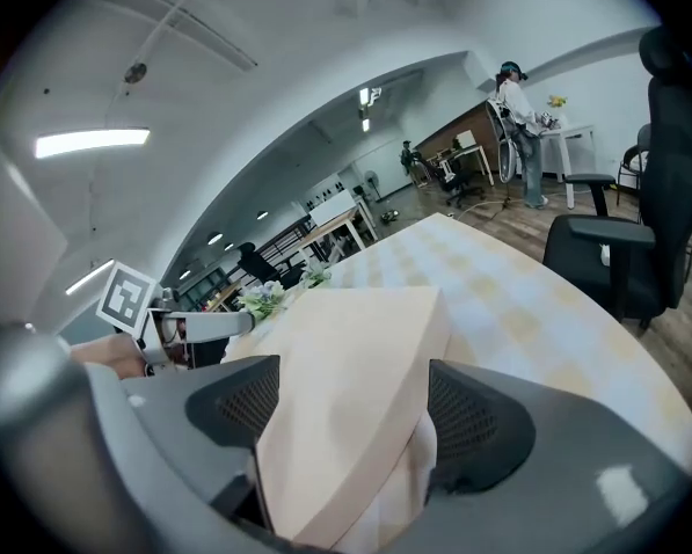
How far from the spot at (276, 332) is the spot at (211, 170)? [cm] About 327.8cm.
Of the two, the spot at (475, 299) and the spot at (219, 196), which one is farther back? The spot at (219, 196).
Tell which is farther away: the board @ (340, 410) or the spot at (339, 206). The spot at (339, 206).
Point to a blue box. Not found.
